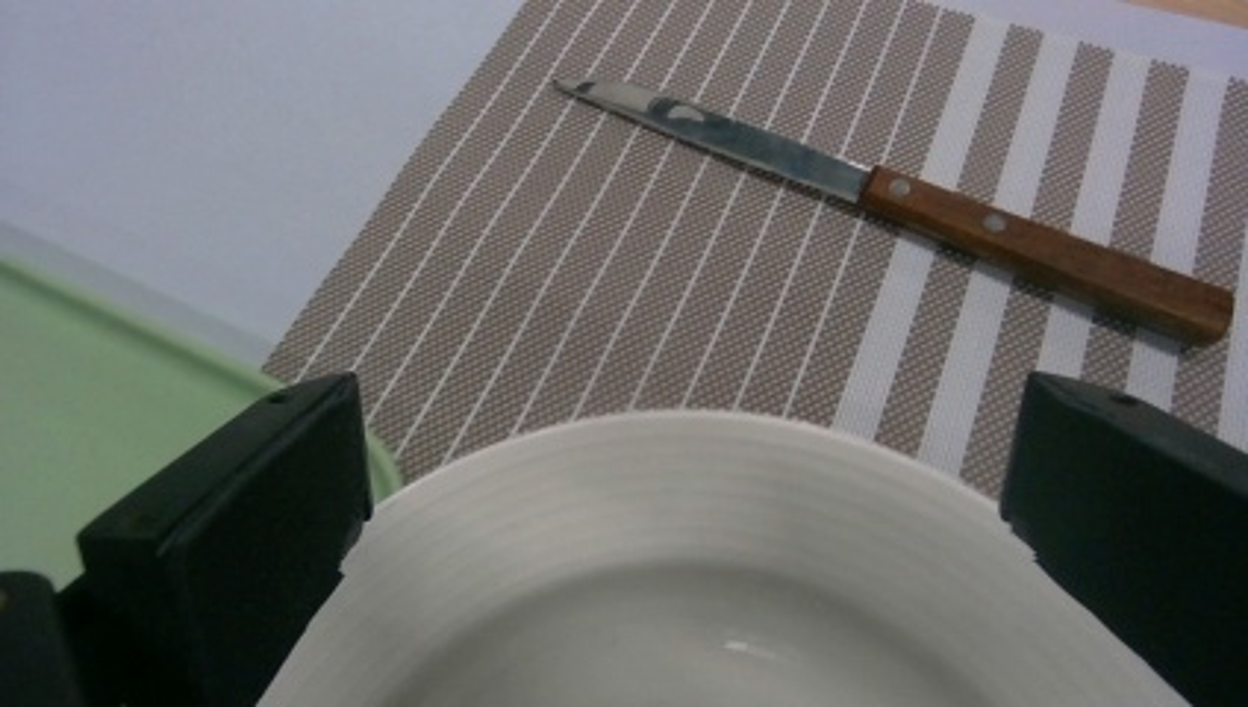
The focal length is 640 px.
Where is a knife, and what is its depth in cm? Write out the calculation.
Pixel: (916, 198)
Edges: (569, 79), (1228, 324)
Apparent span = √((1228 − 569)² + (324 − 79)²) = 703 px
Physical span ≈ 20.2 cm
Depth = focal length × physical span / apparent span = 640 × 20.2 / 703 = 18.4 cm
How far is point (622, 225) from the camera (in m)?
0.20
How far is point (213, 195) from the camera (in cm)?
20.8
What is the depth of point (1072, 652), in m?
0.12
